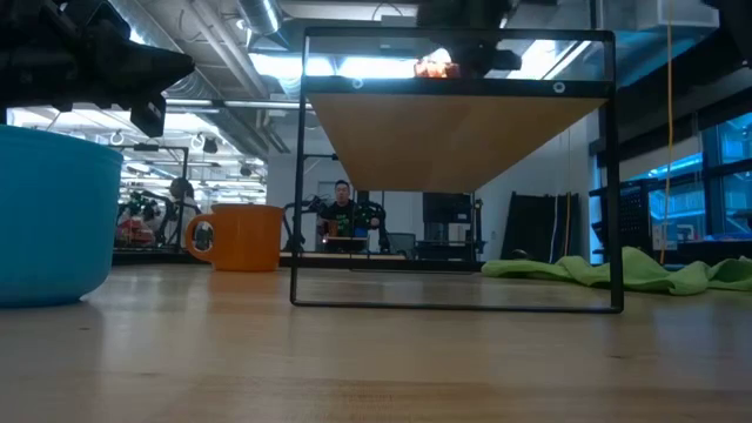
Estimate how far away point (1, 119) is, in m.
0.395
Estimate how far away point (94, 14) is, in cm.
38.9
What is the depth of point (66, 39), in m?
0.336
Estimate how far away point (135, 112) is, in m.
0.440
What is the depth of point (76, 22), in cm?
37.8
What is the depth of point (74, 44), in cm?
34.8
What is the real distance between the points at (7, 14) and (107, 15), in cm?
8.2
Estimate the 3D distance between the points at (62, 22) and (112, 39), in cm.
4.3
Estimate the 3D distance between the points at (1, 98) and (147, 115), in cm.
12.5
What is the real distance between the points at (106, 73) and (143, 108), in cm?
6.0
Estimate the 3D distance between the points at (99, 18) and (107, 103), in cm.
8.7
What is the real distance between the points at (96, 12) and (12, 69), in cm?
9.5
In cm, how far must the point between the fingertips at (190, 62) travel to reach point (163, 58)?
2.4
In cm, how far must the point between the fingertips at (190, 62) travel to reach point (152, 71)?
3.7
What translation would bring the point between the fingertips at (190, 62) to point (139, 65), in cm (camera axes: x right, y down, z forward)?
-3.9, 1.1, -2.2
